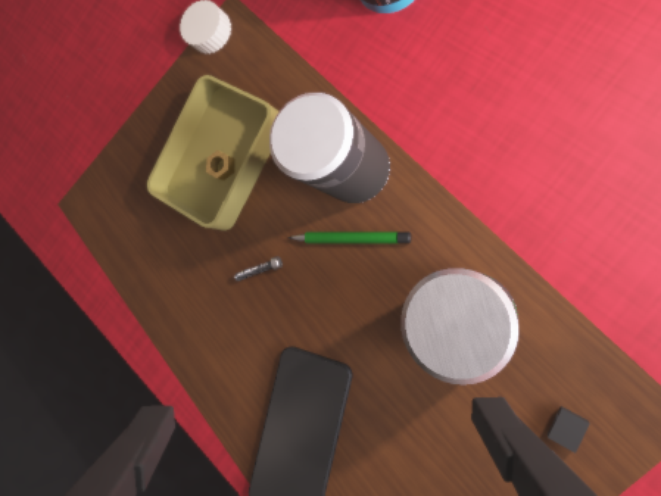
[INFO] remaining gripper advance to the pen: 32 centimetres
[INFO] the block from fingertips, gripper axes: right: 19 centimetres / down: 15 centimetres / forward: 22 centimetres
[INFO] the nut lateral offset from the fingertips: left: 11 centimetres
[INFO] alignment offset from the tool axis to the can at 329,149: right: 1 centimetre / up: 6 centimetres
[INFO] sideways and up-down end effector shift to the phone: left: 2 centimetres / down: 19 centimetres
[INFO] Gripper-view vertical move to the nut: up
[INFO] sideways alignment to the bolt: left: 6 centimetres
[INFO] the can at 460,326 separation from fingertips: 21 centimetres
